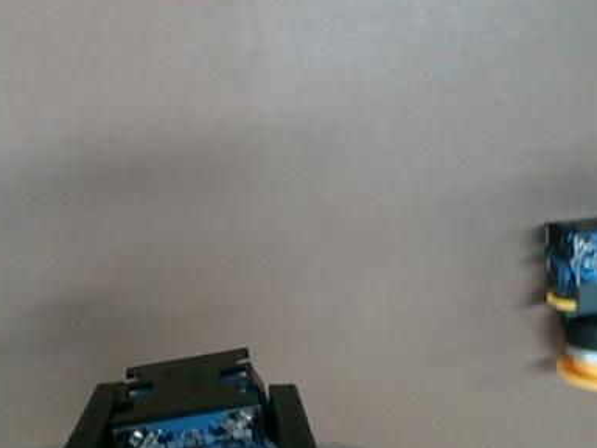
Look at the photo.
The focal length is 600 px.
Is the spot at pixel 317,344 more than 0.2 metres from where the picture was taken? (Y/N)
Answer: Y
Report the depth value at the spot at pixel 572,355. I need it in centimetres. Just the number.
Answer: 30.2
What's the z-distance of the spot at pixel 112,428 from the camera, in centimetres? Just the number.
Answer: 13.6
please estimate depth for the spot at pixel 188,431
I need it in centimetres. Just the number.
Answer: 12.6
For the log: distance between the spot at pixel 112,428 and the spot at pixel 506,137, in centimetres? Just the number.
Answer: 23.0
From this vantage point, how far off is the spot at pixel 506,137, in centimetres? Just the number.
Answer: 29.5
